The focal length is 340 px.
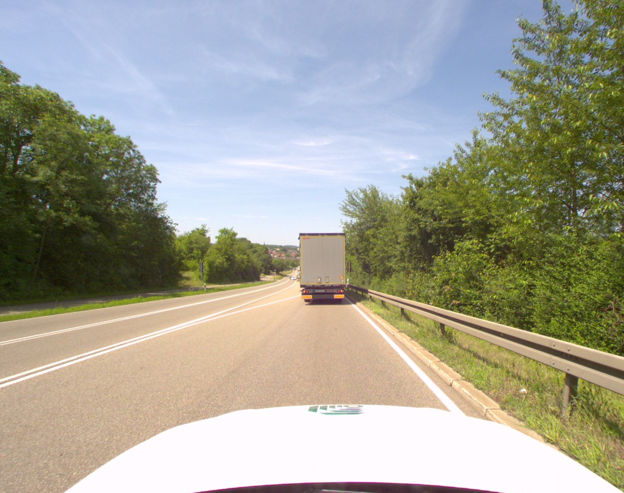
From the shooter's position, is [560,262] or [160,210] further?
[160,210]

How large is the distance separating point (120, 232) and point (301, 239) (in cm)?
2499

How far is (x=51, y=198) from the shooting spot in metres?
25.3

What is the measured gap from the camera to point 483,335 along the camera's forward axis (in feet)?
16.1

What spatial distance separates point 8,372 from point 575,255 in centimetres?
1038

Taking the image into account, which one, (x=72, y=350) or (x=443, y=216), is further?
(x=443, y=216)

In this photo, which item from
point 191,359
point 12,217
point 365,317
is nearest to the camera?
point 191,359

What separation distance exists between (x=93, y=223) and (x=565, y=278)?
32471 millimetres

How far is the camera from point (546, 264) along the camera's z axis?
697cm

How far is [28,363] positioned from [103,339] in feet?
7.60

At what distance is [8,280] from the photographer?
73.5 feet

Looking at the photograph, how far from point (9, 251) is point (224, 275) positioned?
2057 inches

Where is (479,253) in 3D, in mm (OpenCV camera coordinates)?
(5379, 218, 10536)

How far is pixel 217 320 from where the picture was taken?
12.3 m

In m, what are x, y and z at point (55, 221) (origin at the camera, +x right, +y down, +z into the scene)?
(-17.69, -1.59, 24.79)

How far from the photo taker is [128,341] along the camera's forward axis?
27.3 ft

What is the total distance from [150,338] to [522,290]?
8906 millimetres

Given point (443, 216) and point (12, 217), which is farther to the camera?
point (12, 217)

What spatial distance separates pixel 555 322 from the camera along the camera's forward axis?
617cm

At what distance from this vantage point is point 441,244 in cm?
1465

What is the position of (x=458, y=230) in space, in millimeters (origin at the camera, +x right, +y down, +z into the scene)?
(6050, -634, 13690)

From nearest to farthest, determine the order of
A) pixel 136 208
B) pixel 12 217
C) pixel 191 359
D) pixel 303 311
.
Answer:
pixel 191 359
pixel 303 311
pixel 12 217
pixel 136 208

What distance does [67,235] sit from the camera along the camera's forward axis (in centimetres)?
2759
